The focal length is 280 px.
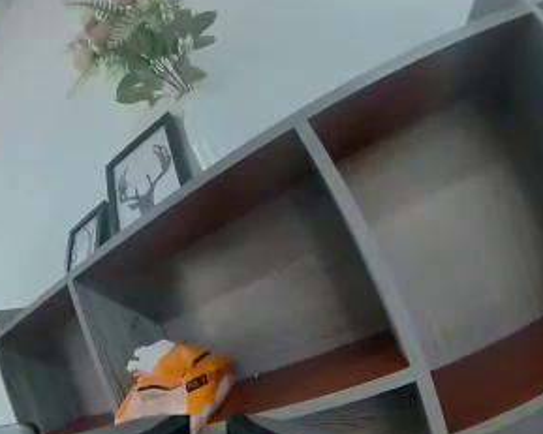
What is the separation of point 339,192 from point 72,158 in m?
0.559

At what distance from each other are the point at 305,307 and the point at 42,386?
1.789ft

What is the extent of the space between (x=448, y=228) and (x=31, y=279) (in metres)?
0.802

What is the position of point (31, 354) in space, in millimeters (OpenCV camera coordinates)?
(-487, 265, 404)

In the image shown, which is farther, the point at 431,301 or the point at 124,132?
the point at 124,132

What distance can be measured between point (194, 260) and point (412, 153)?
316 millimetres

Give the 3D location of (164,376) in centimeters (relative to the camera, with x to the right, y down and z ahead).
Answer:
(-10.3, 15.7, 23.8)

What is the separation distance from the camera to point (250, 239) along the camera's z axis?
378 millimetres

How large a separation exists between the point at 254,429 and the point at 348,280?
10.78 inches

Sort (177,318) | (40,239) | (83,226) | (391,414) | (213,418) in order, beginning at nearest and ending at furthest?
(213,418), (391,414), (177,318), (83,226), (40,239)

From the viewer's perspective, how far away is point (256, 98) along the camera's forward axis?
0.400 m

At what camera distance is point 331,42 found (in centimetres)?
38.8

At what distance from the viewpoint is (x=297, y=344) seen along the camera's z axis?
0.337 metres

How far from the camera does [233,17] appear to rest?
44.0 cm

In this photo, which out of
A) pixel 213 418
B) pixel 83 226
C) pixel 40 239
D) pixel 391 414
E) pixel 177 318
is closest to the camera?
pixel 213 418

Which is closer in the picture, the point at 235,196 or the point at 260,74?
the point at 235,196

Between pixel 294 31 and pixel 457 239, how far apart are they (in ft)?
1.167

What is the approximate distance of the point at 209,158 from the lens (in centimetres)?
32.6

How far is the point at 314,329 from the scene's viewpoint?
33.6 cm

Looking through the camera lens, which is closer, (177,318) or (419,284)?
(419,284)

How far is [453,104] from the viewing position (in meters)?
0.327

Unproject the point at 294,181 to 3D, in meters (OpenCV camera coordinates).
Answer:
(0.028, -0.043, 0.354)

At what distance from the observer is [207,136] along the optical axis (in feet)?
1.066
